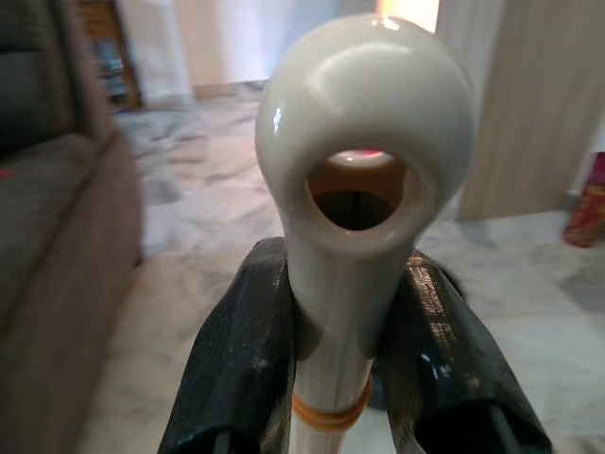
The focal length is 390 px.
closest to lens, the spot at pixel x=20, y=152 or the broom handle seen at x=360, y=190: The broom handle seen at x=360, y=190
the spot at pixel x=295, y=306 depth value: 73 mm
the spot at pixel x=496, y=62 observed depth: 1099 mm
